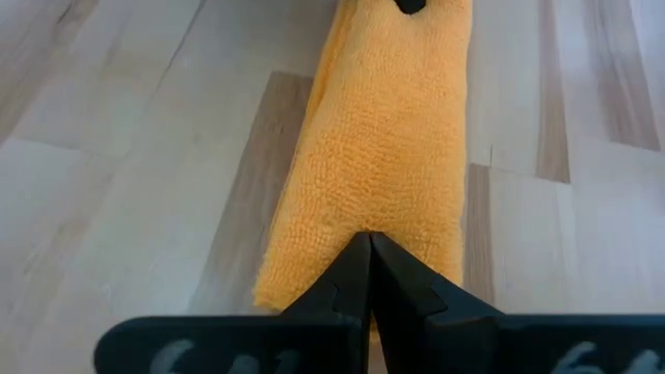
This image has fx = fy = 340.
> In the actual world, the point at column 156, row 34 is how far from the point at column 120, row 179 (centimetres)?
7.1 centimeters
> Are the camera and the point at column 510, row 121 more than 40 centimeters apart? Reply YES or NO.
NO
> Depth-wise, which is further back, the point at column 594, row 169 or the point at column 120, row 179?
The point at column 594, row 169
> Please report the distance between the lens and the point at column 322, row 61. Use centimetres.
14.8 centimeters
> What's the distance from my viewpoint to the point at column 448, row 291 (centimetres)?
6.6 centimeters
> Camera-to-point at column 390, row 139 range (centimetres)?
11.9 centimeters
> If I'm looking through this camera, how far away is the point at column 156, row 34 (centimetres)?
15.2 centimeters
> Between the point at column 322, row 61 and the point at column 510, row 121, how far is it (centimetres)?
9.2 centimeters
